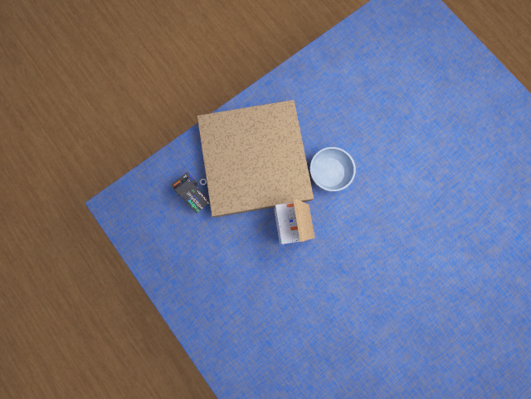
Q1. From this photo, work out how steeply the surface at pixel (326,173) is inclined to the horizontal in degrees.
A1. approx. 0 deg

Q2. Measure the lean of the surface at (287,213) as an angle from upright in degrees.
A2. approx. 90 deg

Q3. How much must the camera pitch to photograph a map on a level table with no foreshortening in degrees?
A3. approx. 8 deg

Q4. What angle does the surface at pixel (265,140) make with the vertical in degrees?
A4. approx. 90 deg

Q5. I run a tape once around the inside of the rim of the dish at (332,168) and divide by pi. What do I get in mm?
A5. approx. 103 millimetres

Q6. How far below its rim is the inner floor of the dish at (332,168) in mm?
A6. approx. 34 millimetres

